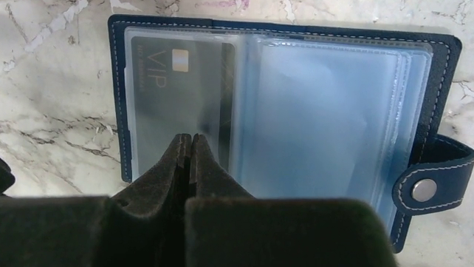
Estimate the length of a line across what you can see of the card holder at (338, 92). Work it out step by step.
True size ≈ 17.0 cm
Edge pixels: (117, 123), (464, 145)
Size in pixels = √((464 − 117)² + (145 − 123)²) = 348 px
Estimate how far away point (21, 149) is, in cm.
23.4
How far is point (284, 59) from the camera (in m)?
0.14
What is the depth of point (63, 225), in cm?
3.2
